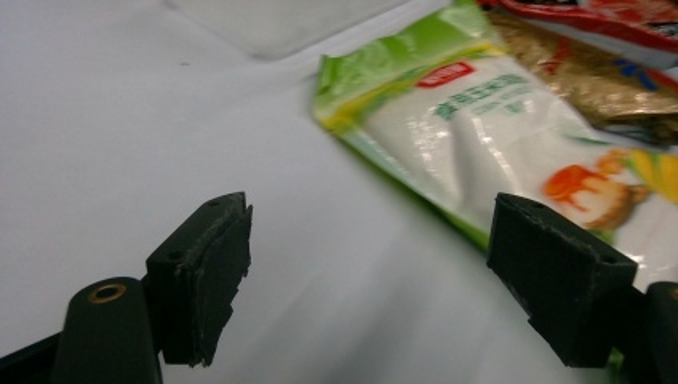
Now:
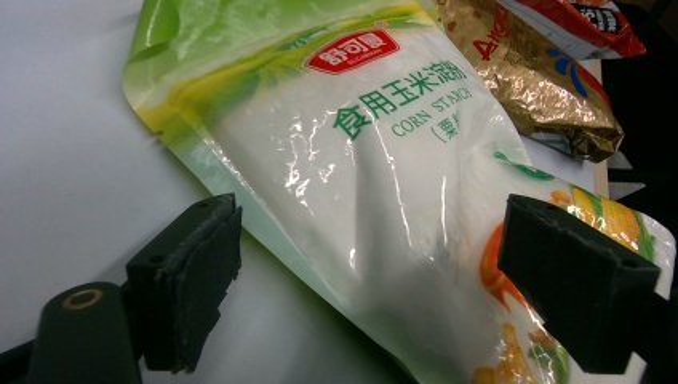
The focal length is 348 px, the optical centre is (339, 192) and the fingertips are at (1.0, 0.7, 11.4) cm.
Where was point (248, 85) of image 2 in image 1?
[380, 100]
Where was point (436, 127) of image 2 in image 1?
[504, 108]
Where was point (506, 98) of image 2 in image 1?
[577, 101]
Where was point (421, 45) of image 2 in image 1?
[492, 67]
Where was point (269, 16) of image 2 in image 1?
[387, 65]
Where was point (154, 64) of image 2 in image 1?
[324, 98]
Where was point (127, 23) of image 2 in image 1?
[311, 78]
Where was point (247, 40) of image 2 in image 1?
[375, 80]
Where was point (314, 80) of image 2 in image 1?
[420, 93]
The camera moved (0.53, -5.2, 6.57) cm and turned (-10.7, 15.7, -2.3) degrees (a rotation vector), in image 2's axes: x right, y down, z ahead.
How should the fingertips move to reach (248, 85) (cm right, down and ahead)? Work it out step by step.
In image 1: (380, 100)
Lens distortion: small
Without the rotation = (380, 100) rotated by (10.7, -15.7, 2.3) degrees = (289, 25)
Disparity in y = 25 - 85 = -60 px
Pixels from centre = 25 - 192 = -167 px
Depth = (focal length * move down - pixels from centre * move ahead) / disparity = (348 * (-5.2) - (-167) * 6.57) / (-60) = (-1809.6 - (-1097.19)) / (-60) = -712.41 / (-60) = 11.9 cm
Right of the camera = (x - centre x) * depth / focal length = (248 - 339) * 11.9 / 348 = -3.1 cm
Down from the camera = (y - centre y) * depth / focal length = (85 - 192) * 11.9 / 348 = -3.7 cm
From the fingertips = (right, down, depth) - fingertips = (-3.1, -3.7, 11.9) - (1.0, 0.7, 11.4) = (-4.1, -4.4, 0.5) cm
If I closed now, would that point be between the fingertips? no
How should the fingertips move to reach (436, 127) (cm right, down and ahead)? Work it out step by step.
In image 1: (504, 108)
Lens distortion: small
Without the rotation = (504, 108) rotated by (10.7, -15.7, 2.3) degrees = (409, 51)
Disparity in y = 51 - 127 = -76 px
Pixels from centre = 51 - 192 = -141 px
Depth = (focal length * move down - pixels from centre * move ahead) / disparity = (348 * (-5.2) - (-141) * 6.57) / (-76) = (-1809.6 - (-926.37)) / (-76) = -883.23 / (-76) = 11.6 cm
Right of the camera = (x - centre x) * depth / focal length = (436 - 339) * 11.6 / 348 = 3.2 cm
Down from the camera = (y - centre y) * depth / focal length = (127 - 192) * 11.6 / 348 = -2.2 cm
From the fingertips = (right, down, depth) - fingertips = (3.2, -2.2, 11.6) - (1.0, 0.7, 11.4) = (2.2, -2.9, 0.2) cm
If I closed now, would that point be between the fingertips? no
